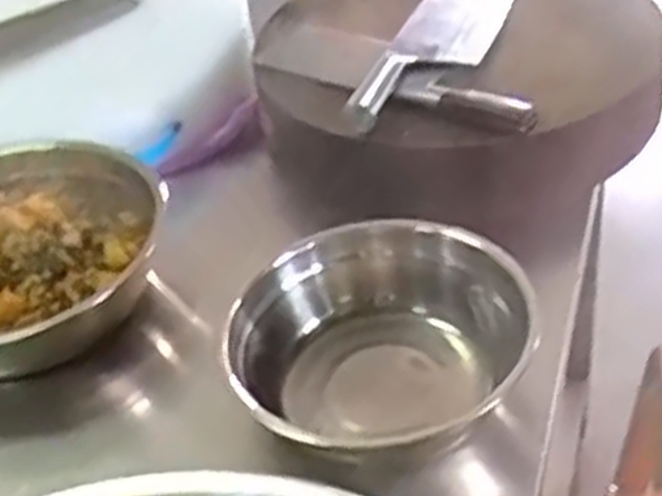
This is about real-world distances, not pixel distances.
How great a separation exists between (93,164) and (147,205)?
0.06 meters

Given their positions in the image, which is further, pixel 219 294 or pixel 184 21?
pixel 184 21

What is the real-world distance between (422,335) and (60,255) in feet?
1.02

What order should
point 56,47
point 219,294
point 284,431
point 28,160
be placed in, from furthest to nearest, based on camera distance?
point 56,47 → point 219,294 → point 28,160 → point 284,431

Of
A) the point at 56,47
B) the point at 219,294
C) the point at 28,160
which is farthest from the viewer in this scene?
the point at 56,47

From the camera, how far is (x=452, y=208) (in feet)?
3.34

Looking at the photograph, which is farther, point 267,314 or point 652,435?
point 652,435

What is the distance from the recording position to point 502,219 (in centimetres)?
100.7

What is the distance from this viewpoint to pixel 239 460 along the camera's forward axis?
96.2cm

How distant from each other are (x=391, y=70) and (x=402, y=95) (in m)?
0.03

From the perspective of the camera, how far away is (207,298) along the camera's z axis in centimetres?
103.6

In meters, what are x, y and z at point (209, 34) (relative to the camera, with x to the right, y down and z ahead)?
(-0.140, -0.245, 1.190)

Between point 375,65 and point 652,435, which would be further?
point 652,435

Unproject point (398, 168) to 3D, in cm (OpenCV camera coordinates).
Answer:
(6.7, -7.9, 101.2)

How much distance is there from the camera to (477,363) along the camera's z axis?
789mm

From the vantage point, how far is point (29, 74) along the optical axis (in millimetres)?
1142

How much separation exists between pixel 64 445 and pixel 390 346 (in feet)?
0.99

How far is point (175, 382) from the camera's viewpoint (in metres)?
0.95

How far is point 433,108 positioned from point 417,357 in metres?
0.24

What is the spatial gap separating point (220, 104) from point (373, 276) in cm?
36.6

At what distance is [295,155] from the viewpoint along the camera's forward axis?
1.03 meters

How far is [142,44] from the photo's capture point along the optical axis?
1192 millimetres

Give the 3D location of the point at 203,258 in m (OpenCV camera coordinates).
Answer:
(-0.130, 0.011, 1.038)
